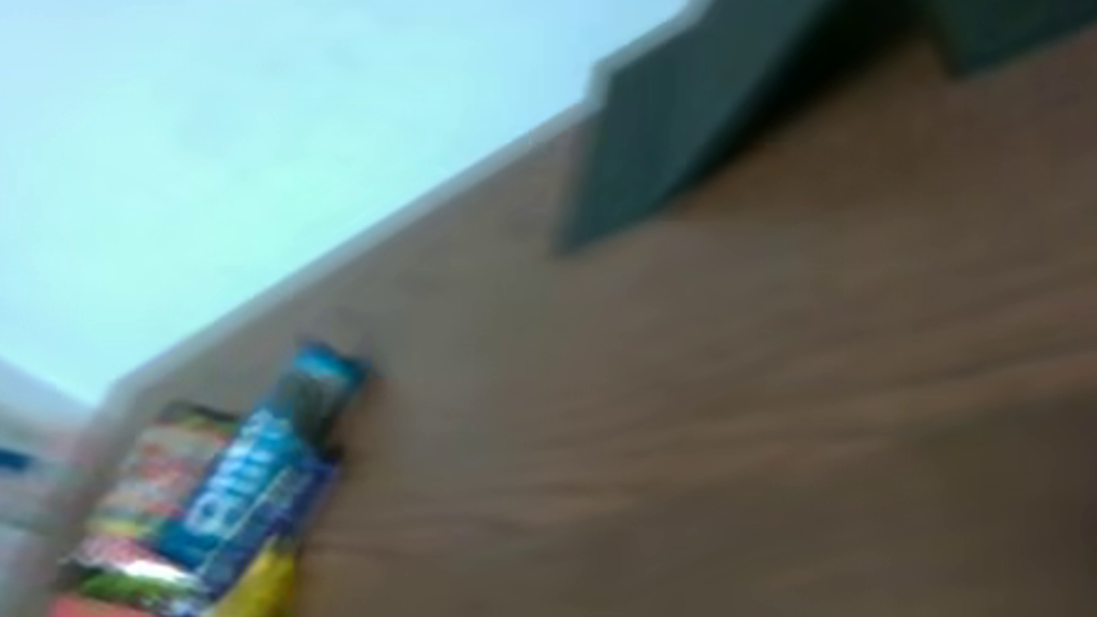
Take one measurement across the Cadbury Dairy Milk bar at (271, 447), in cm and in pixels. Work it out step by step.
Actual span ≈ 16.5 cm
Edge pixels: (181, 564), (343, 357)
Span in pixels = √((343 - 181)² + (564 - 357)²) = 263 px
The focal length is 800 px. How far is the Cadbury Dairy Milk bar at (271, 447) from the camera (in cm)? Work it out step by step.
Depth = focal length × actual span / span in pixels = 800 × 16.5 / 263 = 50.2 cm
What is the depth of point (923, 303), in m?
0.299
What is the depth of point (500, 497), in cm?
39.4
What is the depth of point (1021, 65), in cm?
33.1
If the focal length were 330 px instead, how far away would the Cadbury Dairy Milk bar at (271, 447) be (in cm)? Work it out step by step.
Depth = focal length × actual span / span in pixels = 330 × 16.5 / 263 = 20.7 cm
